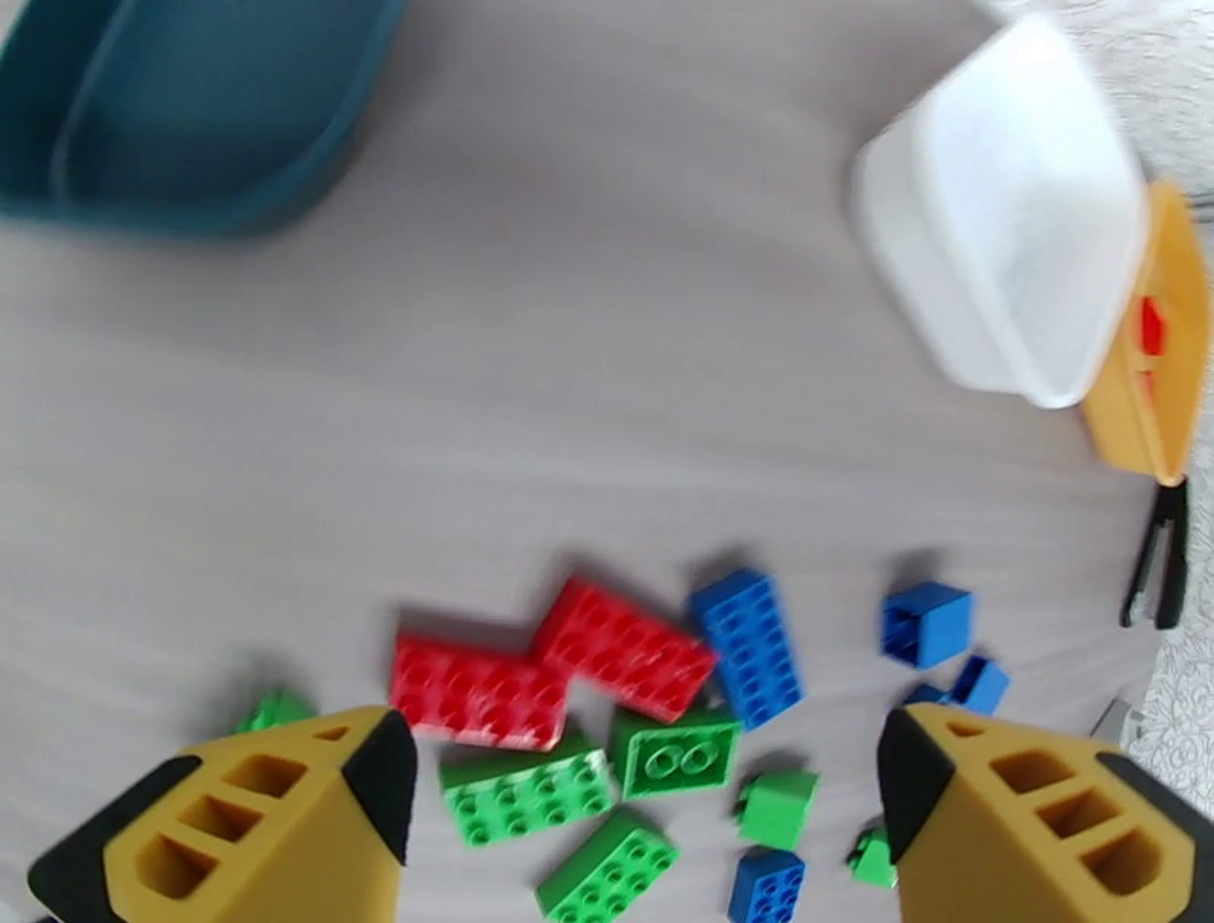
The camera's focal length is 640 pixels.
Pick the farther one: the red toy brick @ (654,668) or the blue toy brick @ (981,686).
The blue toy brick
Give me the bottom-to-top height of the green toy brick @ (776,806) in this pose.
3.1 centimetres
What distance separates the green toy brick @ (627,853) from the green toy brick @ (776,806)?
7.4 centimetres
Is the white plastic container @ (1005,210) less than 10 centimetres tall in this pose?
Yep
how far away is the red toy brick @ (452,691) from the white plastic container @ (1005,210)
39.0 centimetres
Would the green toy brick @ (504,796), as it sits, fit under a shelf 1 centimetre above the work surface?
Nope
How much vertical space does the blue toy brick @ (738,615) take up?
2.2 centimetres
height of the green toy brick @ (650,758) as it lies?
2.3 centimetres
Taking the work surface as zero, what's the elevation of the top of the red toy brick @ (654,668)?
2.1 centimetres
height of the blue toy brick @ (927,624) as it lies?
3.2 centimetres
